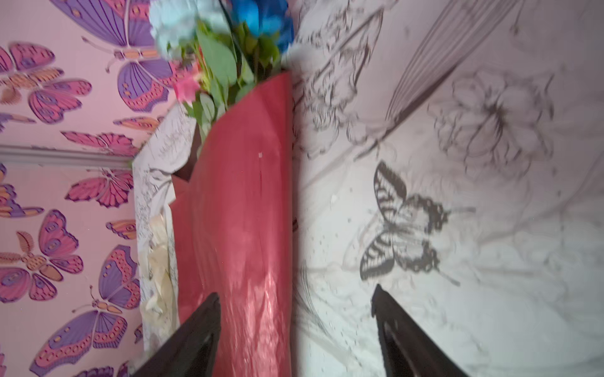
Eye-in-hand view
[request] How much depth separates the spot at (408, 45) from the spot at (314, 176), in millimeters?
[reply] 55 millimeters
[request] camera to the spot at (493, 41) distance pls
In millimeters, please.
[reply] 125 millimeters
[request] hey which is further back, the spot at (322, 225) or the spot at (403, 35)
[reply] The spot at (322, 225)
[request] What's the depth to the spot at (234, 63), in millimeters?
[reply] 222 millimeters
